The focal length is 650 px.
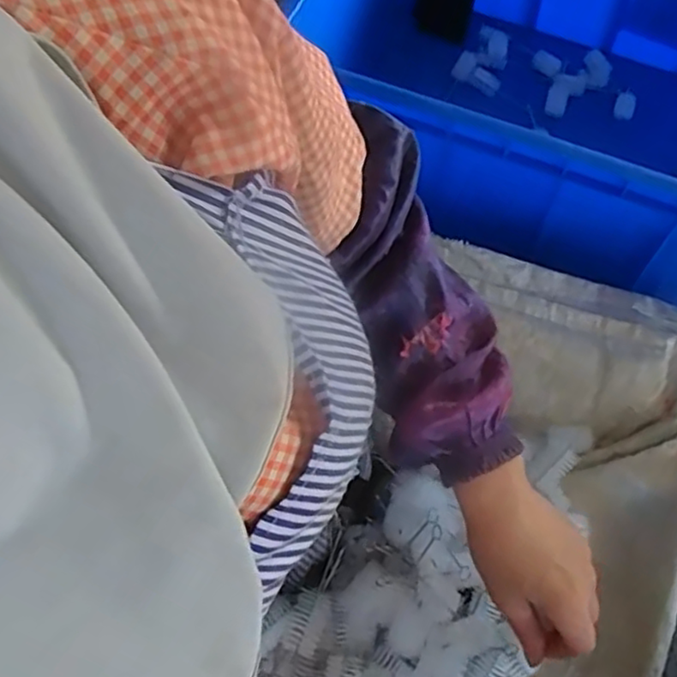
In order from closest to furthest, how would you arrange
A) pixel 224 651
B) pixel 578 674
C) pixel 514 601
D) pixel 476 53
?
pixel 224 651 < pixel 514 601 < pixel 578 674 < pixel 476 53

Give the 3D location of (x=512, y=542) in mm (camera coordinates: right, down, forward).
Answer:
(107, 125, 390)

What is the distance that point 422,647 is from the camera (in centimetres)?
47.4

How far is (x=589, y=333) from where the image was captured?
59.1 centimetres

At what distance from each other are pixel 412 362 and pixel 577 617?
18.3 centimetres

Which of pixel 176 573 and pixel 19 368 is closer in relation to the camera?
pixel 19 368

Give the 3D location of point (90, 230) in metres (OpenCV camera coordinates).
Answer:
(-0.061, -0.027, 0.172)

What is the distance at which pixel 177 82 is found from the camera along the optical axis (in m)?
0.220

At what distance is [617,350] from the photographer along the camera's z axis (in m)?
0.579

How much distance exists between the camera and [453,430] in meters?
0.390

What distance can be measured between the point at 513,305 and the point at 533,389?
0.087 m

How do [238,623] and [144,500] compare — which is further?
[238,623]

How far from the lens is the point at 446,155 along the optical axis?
62.4 cm

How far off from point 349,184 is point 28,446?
0.245m

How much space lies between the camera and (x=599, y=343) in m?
0.583

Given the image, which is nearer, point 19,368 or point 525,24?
point 19,368

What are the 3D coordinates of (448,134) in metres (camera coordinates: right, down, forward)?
(0.104, -0.190, 0.601)

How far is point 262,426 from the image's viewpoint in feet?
0.714

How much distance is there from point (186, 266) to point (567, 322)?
1.564ft

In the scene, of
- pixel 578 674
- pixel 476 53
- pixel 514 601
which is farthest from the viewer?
pixel 476 53

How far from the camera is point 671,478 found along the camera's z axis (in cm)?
53.2

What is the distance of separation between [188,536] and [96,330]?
69 millimetres

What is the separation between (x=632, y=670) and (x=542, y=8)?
2.763 ft
